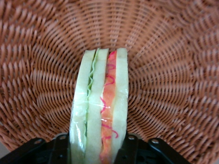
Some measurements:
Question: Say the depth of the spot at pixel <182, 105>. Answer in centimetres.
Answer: Approximately 18.2 centimetres.

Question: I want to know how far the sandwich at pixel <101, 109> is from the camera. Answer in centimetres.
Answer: The camera is 12.2 centimetres from the sandwich at pixel <101, 109>.

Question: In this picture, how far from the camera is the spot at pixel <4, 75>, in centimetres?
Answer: 15.5 centimetres, roughly.

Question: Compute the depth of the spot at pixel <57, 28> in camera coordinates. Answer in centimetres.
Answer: Looks like 15.9 centimetres.

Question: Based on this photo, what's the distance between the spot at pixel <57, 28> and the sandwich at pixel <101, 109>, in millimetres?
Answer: The distance is about 112 millimetres.

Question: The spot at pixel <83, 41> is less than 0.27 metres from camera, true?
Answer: yes

